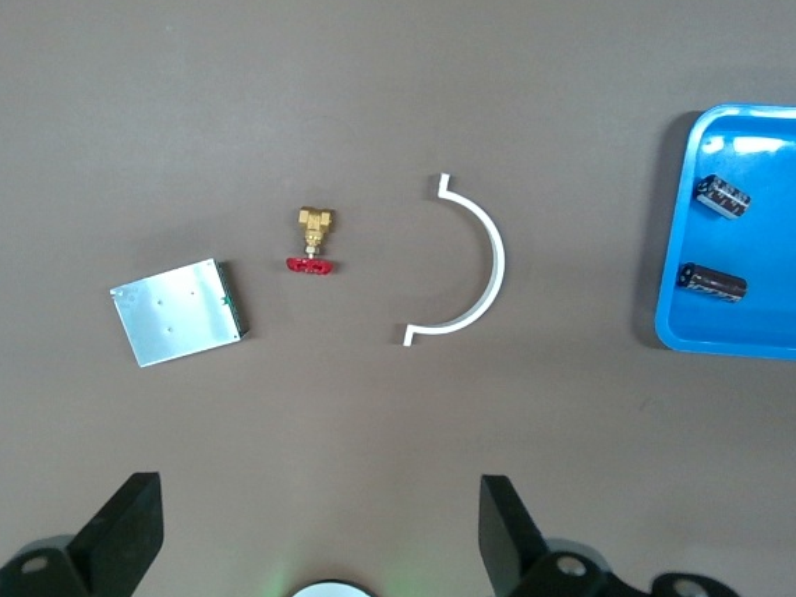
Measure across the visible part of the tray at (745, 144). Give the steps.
Real size ~ 26.4 cm
Opposite edges: (725, 105), (725, 353)
Size in the image = 353 - 105 = 248 px
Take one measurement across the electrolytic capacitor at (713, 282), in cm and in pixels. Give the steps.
Real size ~ 7.0 cm
Opposite edges: (679, 272), (745, 293)
Size in the image = sqrt((745 - 679)**2 + (293 - 272)**2) = 69 px
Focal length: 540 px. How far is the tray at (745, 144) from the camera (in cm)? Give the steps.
Depth = focal length * real size / size in the image = 540 * 26.4 / 248 = 57.5 cm
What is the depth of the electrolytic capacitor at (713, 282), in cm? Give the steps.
Depth = focal length * real size / size in the image = 540 * 7.0 / 69 = 54.8 cm
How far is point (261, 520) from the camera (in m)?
0.71
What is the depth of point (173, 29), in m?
0.59
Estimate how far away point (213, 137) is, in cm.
61.2
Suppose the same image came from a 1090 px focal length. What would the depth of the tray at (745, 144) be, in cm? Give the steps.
Depth = focal length * real size / size in the image = 1090 * 26.4 / 248 = 116.0 cm
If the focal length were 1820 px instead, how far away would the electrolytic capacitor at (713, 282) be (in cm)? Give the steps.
Depth = focal length * real size / size in the image = 1820 * 7.0 / 69 = 184.6 cm
